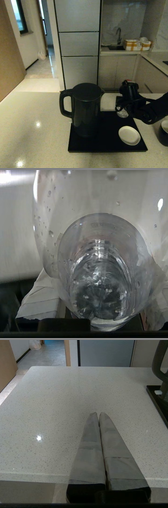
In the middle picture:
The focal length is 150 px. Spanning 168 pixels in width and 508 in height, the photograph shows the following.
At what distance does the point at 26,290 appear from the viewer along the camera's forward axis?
9.32 inches

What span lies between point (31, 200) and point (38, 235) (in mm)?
80

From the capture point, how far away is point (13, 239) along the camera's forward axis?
0.882 ft

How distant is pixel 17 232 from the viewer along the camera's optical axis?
10.76 inches

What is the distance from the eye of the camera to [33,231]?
272 millimetres

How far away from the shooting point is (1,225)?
11.06 inches

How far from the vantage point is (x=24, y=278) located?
24.2 cm

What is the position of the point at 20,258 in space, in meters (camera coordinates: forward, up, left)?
(0.255, -0.007, 0.107)

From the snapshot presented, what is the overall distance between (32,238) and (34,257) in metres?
0.04

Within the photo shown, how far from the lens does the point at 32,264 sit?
249 millimetres

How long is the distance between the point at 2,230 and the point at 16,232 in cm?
2.8

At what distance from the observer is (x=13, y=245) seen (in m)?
0.26

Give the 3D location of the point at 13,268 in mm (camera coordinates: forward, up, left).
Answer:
(248, -25, 115)

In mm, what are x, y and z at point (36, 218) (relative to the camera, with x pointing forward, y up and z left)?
(281, 66, 87)

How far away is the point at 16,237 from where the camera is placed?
271 millimetres
